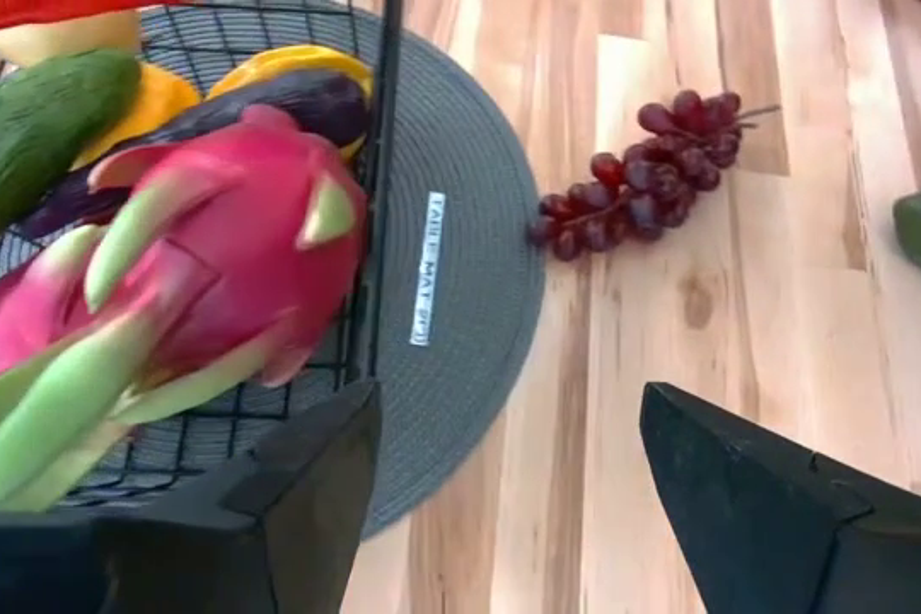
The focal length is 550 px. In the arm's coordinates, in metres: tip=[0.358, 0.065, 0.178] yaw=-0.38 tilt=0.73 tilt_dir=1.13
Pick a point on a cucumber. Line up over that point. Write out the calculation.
Cucumber: pixel (4, 142)
Spot straight below the gripper: (476, 485)
Offset right in the image ≈ -0.192 m
Offset up in the image ≈ 0.122 m
Image right, in the arm's axes = (cos(yaw), sin(yaw)) = (cos(-0.38), sin(-0.38)) = (0.929, -0.371)
Image up, in the arm's axes = (-sin(yaw), cos(yaw)) = (0.371, 0.929)
Move = offset right × image right + offset up × image up = -0.192 × (0.929, -0.371) + 0.122 × (0.371, 0.929) = (-0.133, 0.185) m
Target = tip + move = (0.358, 0.065) + (-0.133, 0.185) = (0.225, 0.250) m
Distance to move = √((-0.133)² + 0.185²) = 0.228 m
Lined up before moving (within 0.02 m)? 0.228 ≥ 0.02, so no
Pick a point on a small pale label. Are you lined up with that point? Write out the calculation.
Small pale label: pixel (437, 198)
Spot straight below the gripper: (476, 485)
Offset right in the image ≈ -0.023 m
Offset up in the image ≈ 0.168 m
Image right, in the arm's axes = (cos(yaw), sin(yaw)) = (cos(-0.38), sin(-0.38)) = (0.929, -0.371)
Image up, in the arm's axes = (-sin(yaw), cos(yaw)) = (0.371, 0.929)
Move = offset right × image right + offset up × image up = -0.023 × (0.929, -0.371) + 0.168 × (0.371, 0.929) = (0.041, 0.165) m
Target = tip + move = (0.358, 0.065) + (0.041, 0.165) = (0.399, 0.230) m
Distance to move = √(0.041² + 0.165²) = 0.170 m
Lined up (within 0.02 m)? 0.170 ≥ 0.02, so no
